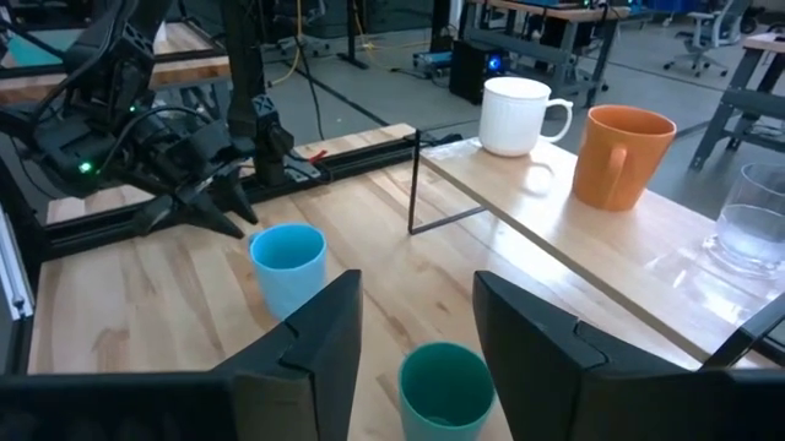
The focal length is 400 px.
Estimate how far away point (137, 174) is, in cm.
44.5
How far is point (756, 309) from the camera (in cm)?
33.0
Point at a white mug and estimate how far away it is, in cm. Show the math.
Pixel: (516, 102)
Opposite edges: (522, 154), (530, 80)
Size in pixels = √((530 - 522)² + (154 - 80)²) = 74 px
True size ≈ 10.2 cm
Depth = focal length × true size / size in pixels = 400 × 10.2 / 74 = 55.1 cm
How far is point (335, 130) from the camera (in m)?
3.119
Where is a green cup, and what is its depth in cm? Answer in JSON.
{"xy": [445, 381], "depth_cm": 35.8}
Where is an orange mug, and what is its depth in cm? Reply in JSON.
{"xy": [628, 134], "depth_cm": 38.9}
